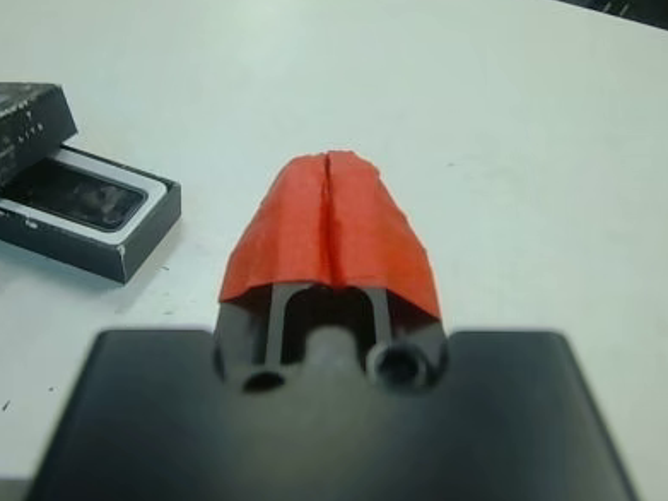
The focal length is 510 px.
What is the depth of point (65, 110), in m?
0.23
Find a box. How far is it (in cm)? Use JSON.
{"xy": [17, 224], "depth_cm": 21.0}
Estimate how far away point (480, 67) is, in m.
0.43
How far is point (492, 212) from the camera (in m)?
0.29
